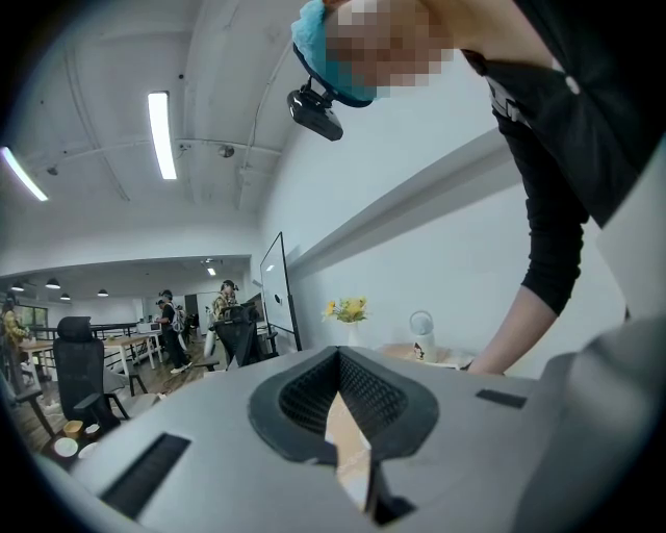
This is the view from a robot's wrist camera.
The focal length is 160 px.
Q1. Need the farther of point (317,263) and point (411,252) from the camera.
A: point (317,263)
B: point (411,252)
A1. A

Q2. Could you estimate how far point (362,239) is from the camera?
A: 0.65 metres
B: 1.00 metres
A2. B

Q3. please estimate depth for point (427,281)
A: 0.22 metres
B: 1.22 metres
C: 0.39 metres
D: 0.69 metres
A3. D

